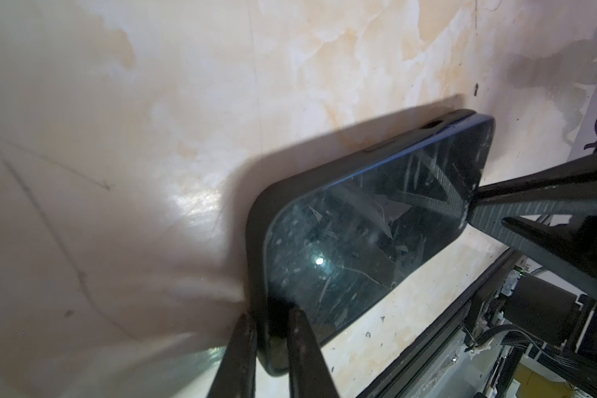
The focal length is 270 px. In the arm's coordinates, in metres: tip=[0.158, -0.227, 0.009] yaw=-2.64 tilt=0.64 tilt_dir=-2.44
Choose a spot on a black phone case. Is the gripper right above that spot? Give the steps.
Black phone case: at (255, 237)
Spot straight below the gripper: (267, 332)
Gap right in the image ≈ -0.004 m
Gap up in the image ≈ 0.036 m
Image right, in the arm's axes = (cos(yaw), sin(yaw)) = (cos(-2.64), sin(-2.64)) = (-0.877, -0.481)
Image up, in the arm's axes = (-sin(yaw), cos(yaw)) = (0.481, -0.877)
Move = gap right × image right + gap up × image up = -0.004 × (-0.877, -0.481) + 0.036 × (0.481, -0.877) = (0.021, -0.030) m
New position = tip + move = (0.158, -0.227) + (0.021, -0.030) = (0.179, -0.257) m
Length of the move = √(0.021² + (-0.030)²) = 0.037 m
Lined up (within 0.02 m)? 0.037 ≥ 0.02, so no
